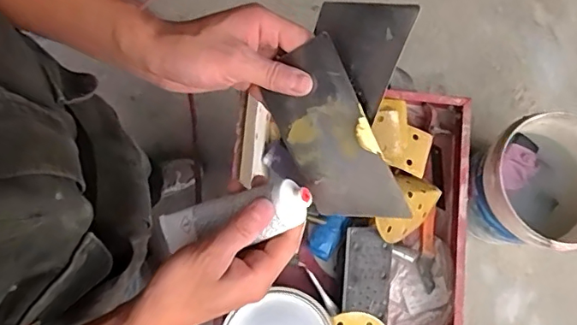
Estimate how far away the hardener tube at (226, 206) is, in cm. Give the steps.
Edges: (165, 242), (312, 198)
True size ≈ 11.9 cm
Size in the image = √((312 - 165)² + (242 - 198)²) = 153 px
Focal length ≈ 520 px
Distance = focal length × true size / size in the image = 520 × 11.9 / 153 = 40.4 cm
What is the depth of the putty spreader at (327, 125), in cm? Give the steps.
Edges: (319, 33), (404, 218)
True size ≈ 15.2 cm
Size in the image = √((404 - 319)² + (218 - 33)²) = 204 px
Distance = focal length × true size / size in the image = 520 × 15.2 / 204 = 38.7 cm
